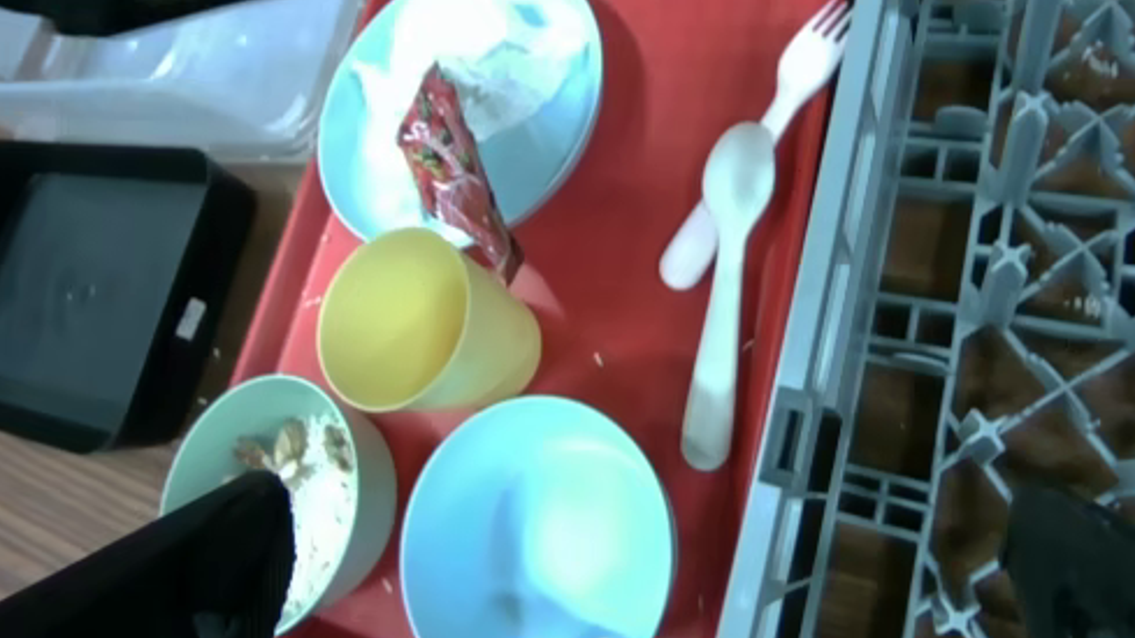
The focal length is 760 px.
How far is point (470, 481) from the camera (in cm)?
34.1
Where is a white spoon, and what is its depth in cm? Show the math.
Pixel: (739, 175)
Endpoints: (715, 466), (743, 124)
Size in the image = sqrt((743 - 715)**2 + (466 - 124)**2) = 343 px
Physical size ~ 15.5 cm
Depth = focal length * physical size / size in the image = 760 * 15.5 / 343 = 34.3 cm
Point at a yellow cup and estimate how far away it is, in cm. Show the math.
Pixel: (430, 332)
Endpoints: (318, 322), (531, 315)
Size in the image = sqrt((531 - 318)**2 + (322 - 315)**2) = 213 px
Physical size ~ 9.2 cm
Depth = focal length * physical size / size in the image = 760 * 9.2 / 213 = 32.8 cm
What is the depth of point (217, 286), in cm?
45.3
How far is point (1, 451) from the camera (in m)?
0.492
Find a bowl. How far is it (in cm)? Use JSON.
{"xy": [270, 400], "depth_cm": 38.7}
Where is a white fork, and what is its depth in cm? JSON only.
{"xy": [818, 47], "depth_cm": 35.0}
